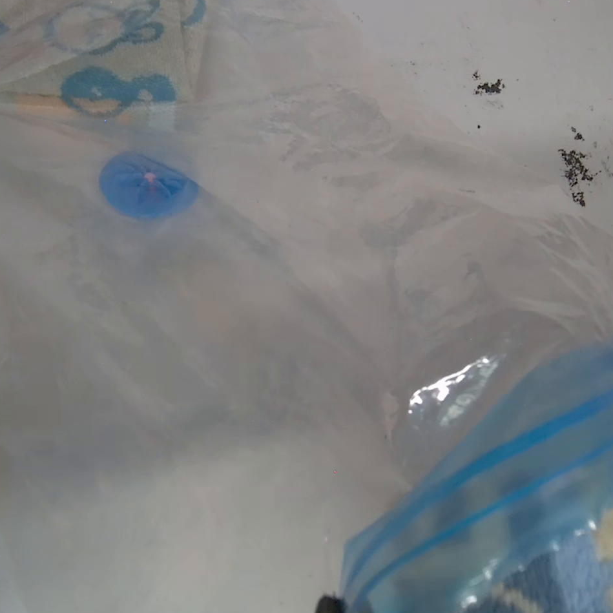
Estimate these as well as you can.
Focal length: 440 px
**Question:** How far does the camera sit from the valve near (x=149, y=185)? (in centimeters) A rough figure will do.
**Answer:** 27 cm

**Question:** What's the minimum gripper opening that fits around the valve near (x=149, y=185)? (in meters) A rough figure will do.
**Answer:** 0.04 m

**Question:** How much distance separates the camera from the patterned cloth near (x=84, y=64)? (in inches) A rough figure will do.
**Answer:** 11 in

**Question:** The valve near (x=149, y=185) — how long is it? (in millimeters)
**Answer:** 54 mm

